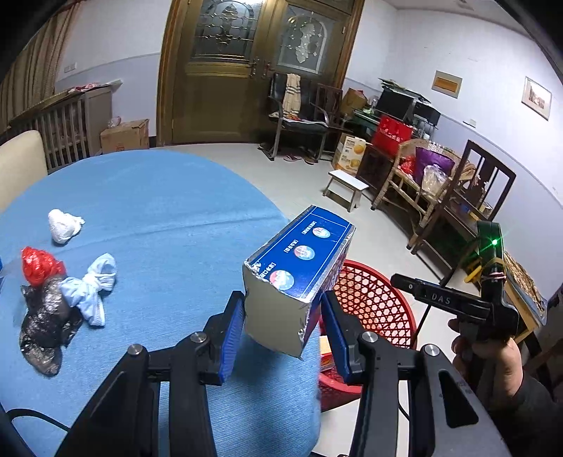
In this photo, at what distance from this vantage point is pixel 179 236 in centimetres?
28.5

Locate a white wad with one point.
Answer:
(63, 225)

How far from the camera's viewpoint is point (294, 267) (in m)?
0.107

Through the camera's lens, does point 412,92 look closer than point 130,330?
No

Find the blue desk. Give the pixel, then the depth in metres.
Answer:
(158, 211), 0.316 metres

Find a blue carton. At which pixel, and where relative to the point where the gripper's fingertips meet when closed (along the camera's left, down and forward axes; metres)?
(299, 277), offset (-0.009, -0.017, -0.029)

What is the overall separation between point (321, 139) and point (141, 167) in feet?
7.041

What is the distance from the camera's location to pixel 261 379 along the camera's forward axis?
17.0 centimetres

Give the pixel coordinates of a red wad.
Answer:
[40, 265]

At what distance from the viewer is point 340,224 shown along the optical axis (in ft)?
0.455

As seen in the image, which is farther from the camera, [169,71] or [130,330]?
[169,71]

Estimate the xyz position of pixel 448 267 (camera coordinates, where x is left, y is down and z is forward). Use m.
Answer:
(-1.176, 0.185, 1.170)

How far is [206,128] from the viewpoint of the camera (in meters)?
2.168

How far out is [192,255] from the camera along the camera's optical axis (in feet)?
0.871

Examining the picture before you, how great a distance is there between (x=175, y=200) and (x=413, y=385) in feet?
1.293

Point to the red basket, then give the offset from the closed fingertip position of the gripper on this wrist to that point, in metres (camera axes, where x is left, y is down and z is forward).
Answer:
[373,302], offset (-0.178, 0.083, 0.244)

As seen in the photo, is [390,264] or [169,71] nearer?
[390,264]

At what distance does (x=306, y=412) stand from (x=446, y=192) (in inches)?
61.90

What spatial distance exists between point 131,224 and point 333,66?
2.979 meters

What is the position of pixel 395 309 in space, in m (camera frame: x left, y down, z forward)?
(-0.216, 0.129, 0.350)

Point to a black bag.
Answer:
(46, 327)

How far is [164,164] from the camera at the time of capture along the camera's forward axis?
44.9cm

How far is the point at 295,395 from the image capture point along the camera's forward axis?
0.534ft
